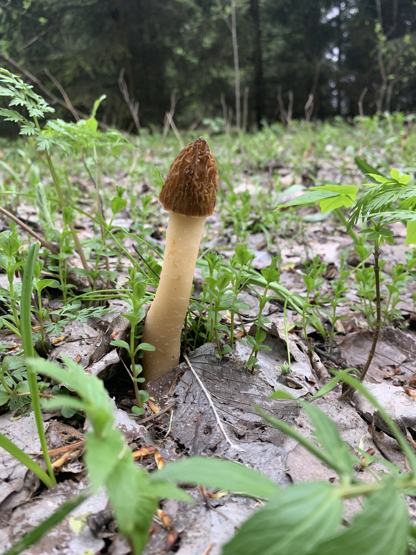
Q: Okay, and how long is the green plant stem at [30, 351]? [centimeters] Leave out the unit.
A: 9.5
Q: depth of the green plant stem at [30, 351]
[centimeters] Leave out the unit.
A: 17.4
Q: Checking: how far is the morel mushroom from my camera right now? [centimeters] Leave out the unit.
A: 23.3
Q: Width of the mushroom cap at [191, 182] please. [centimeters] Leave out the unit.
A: 2.6
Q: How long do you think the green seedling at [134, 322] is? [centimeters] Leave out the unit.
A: 6.7
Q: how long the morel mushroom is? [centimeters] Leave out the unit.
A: 13.0
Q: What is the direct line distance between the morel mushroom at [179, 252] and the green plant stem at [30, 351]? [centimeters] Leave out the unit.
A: 9.1
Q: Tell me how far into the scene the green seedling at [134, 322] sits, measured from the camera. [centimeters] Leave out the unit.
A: 19.4
